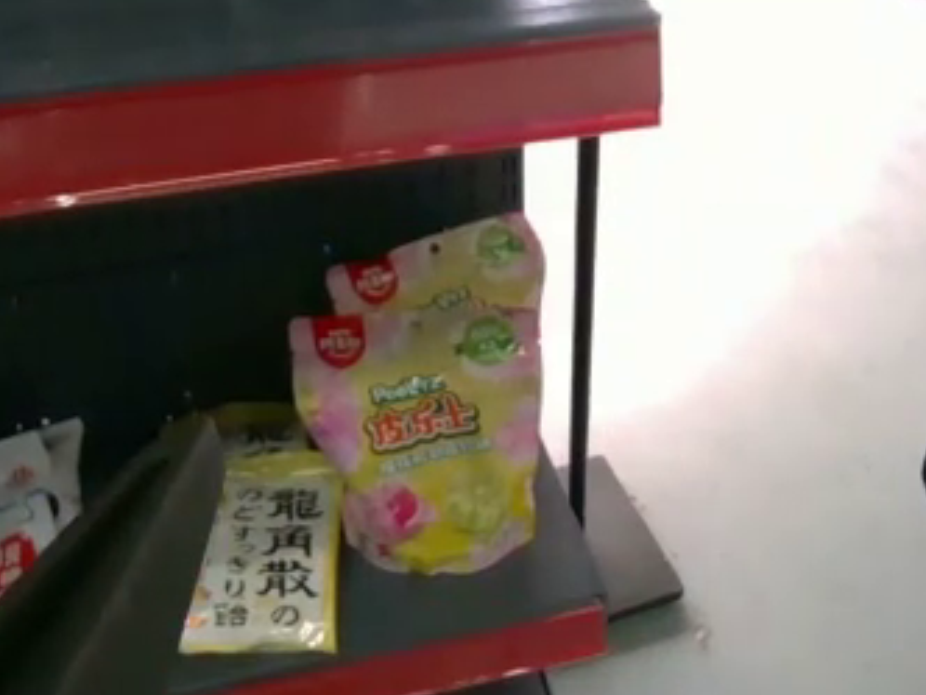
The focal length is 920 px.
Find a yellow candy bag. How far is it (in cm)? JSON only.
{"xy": [411, 380], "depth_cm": 64.0}
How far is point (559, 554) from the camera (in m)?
0.75
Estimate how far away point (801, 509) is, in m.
1.47
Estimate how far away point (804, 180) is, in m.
2.08
